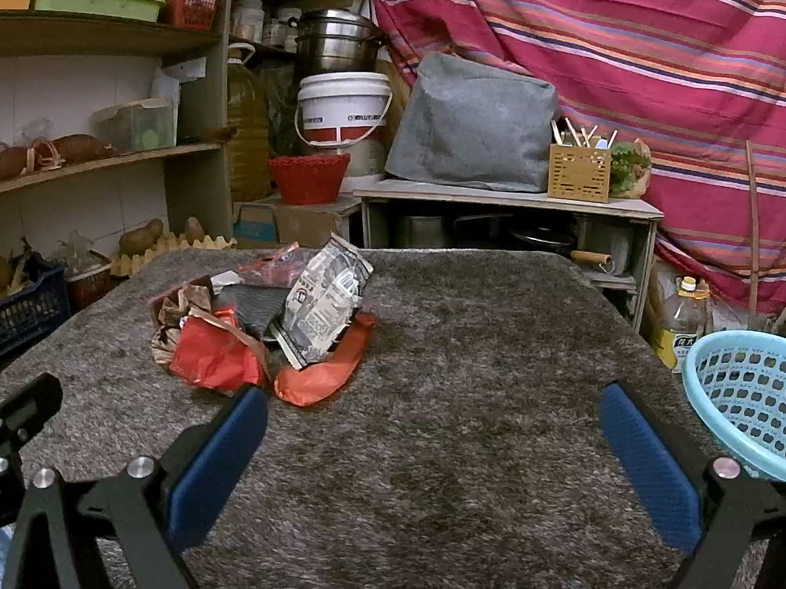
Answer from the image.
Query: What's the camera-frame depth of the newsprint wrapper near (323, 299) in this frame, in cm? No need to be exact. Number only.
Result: 37
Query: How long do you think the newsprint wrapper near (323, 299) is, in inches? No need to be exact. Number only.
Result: 5
